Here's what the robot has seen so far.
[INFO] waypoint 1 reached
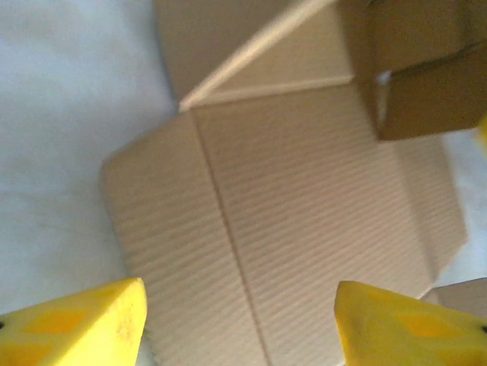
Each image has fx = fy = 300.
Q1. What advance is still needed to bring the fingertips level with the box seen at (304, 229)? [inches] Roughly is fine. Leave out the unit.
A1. 3

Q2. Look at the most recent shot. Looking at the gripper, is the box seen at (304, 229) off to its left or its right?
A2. right

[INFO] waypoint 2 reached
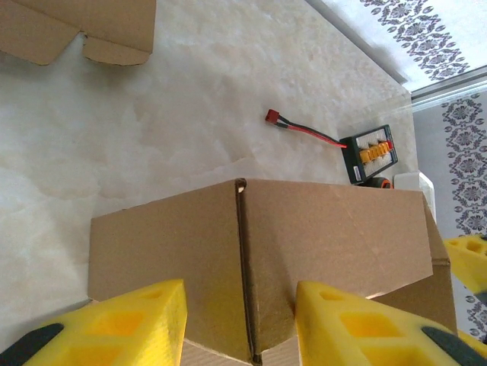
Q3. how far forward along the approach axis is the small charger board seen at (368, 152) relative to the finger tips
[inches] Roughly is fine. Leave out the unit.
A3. 13

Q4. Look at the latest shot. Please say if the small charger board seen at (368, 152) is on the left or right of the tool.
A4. right

